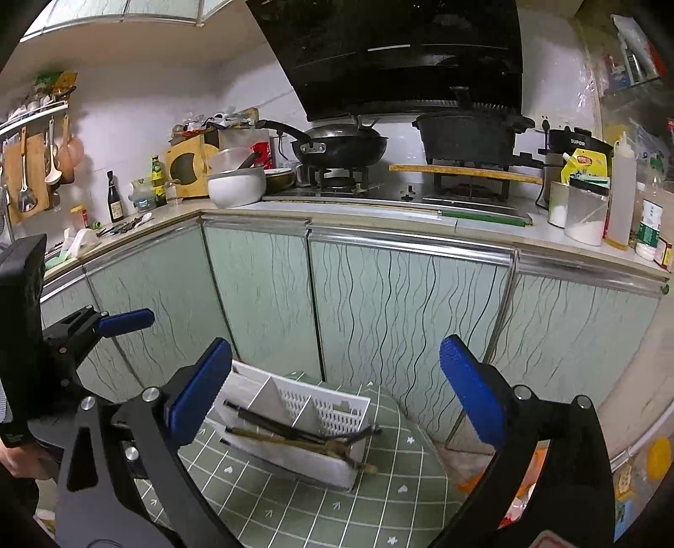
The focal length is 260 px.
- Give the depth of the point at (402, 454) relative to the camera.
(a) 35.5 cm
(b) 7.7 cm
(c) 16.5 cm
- (a) 35.5 cm
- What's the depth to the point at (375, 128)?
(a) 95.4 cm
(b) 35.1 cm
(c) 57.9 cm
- (a) 95.4 cm
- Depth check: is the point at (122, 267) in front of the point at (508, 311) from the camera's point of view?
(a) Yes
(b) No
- (b) No
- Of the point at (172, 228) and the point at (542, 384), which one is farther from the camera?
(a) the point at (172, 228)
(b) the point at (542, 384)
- (a) the point at (172, 228)
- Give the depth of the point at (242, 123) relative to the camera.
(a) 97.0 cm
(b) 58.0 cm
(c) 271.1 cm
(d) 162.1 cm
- (a) 97.0 cm
